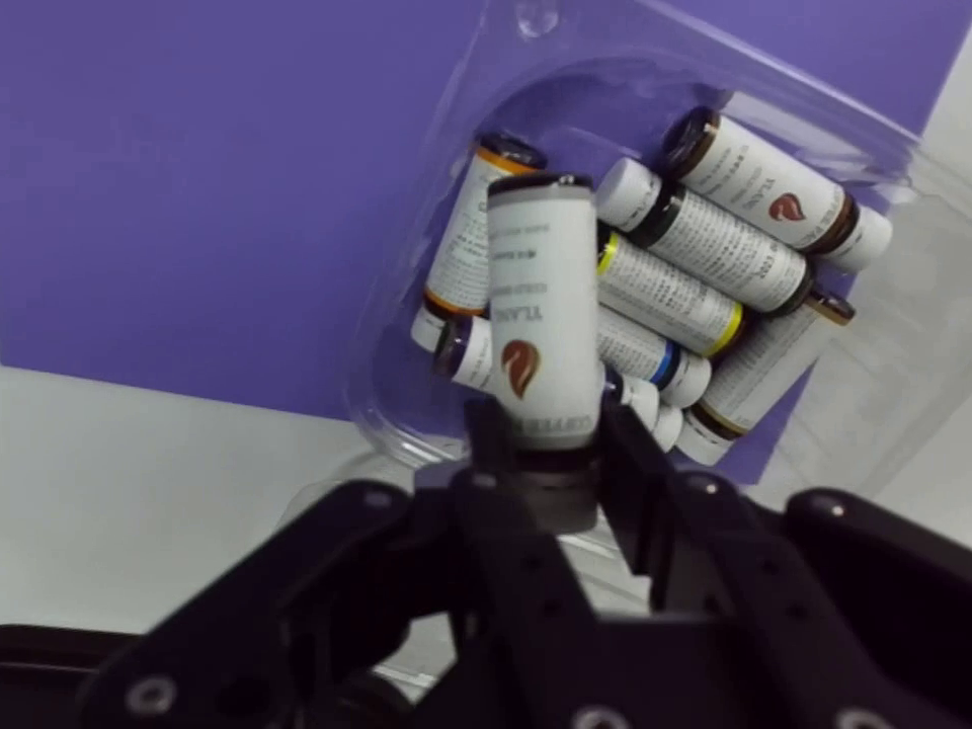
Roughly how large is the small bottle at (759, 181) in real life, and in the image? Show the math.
Actual span ≈ 8.1 cm
Edge pixels: (670, 129), (881, 254)
Span in pixels = √((881 − 670)² + (254 − 129)²) = 245 px
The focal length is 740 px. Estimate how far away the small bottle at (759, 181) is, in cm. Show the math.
Distance = focal length × actual span ÷ span in pixels = 740 × 8.1 ÷ 245 = 24.5 cm
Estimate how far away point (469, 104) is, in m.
0.253
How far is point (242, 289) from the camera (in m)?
0.289
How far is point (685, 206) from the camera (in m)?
0.242
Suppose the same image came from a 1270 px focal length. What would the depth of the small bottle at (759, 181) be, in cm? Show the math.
Distance = focal length × actual span ÷ span in pixels = 1270 × 8.1 ÷ 245 = 42.0 cm
